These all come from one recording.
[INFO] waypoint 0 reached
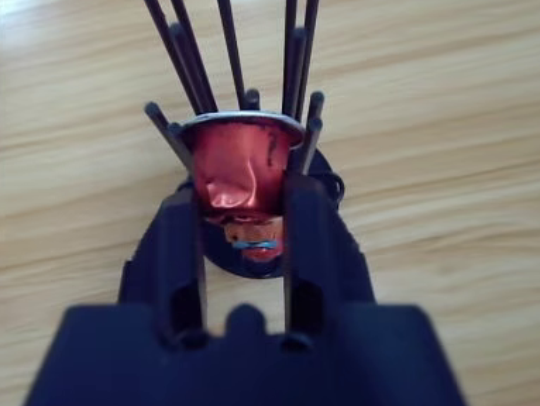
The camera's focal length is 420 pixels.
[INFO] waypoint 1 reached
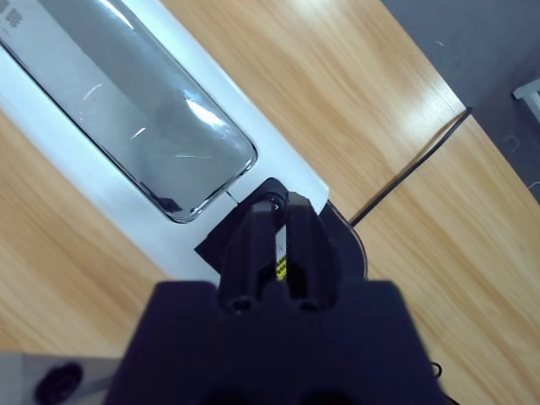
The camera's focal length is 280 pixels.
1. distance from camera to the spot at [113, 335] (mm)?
306
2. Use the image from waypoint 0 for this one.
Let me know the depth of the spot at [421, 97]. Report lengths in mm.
323
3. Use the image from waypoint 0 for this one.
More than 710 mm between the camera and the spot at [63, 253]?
No
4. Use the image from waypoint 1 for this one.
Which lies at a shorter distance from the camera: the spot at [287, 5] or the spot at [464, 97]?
spot at [287, 5]
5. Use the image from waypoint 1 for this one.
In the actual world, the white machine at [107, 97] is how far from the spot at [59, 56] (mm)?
26
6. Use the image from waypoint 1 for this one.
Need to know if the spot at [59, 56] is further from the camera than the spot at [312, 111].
No
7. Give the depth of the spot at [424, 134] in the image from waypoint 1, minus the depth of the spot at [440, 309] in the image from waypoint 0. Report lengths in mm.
106
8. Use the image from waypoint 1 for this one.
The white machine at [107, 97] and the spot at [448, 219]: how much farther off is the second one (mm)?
272
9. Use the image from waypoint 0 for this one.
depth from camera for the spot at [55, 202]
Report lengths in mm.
300
